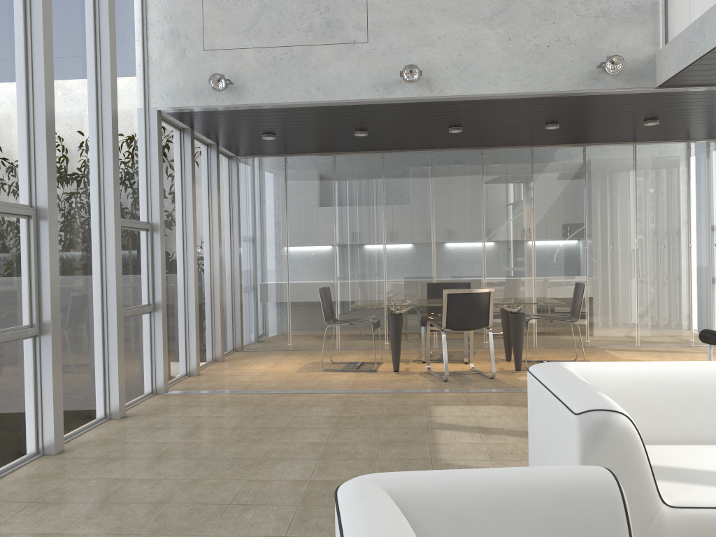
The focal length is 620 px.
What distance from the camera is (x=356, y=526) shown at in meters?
1.23

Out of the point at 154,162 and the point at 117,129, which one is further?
the point at 154,162

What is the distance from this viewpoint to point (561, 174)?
27.0ft

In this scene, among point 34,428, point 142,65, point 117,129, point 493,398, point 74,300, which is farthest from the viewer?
point 142,65

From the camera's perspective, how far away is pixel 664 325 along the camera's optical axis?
8.16m

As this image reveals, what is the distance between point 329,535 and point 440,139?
5.73 m

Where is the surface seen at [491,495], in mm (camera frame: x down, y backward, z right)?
(526, -1438, 309)

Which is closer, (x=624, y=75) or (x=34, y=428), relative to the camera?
(x=34, y=428)

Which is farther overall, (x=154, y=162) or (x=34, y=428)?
(x=154, y=162)

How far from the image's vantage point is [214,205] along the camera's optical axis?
7664 mm

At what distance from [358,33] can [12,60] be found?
2933mm

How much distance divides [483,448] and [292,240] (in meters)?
5.07

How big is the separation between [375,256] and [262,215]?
167cm

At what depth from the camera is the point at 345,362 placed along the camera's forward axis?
7.39m

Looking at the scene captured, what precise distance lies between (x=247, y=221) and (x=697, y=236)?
5.98 m

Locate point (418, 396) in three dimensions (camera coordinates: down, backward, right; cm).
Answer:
(114, -553, 54)

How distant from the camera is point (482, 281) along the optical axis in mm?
8310

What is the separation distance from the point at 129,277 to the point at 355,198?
3.75 m

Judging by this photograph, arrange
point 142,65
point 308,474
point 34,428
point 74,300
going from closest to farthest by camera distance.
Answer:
point 308,474 → point 34,428 → point 74,300 → point 142,65

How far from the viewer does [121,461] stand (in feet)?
12.7

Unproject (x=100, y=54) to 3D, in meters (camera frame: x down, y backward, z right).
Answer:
(-1.70, -4.92, -2.05)

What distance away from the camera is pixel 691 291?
26.6ft

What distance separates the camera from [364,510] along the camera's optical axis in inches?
50.5
